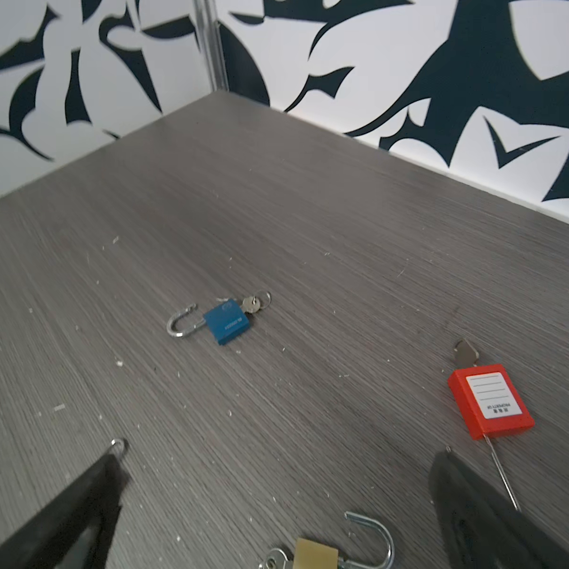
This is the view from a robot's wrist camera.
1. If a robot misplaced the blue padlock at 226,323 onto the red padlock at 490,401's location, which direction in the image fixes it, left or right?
left
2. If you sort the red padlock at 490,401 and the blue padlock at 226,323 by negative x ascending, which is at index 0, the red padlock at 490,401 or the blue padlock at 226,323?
the red padlock
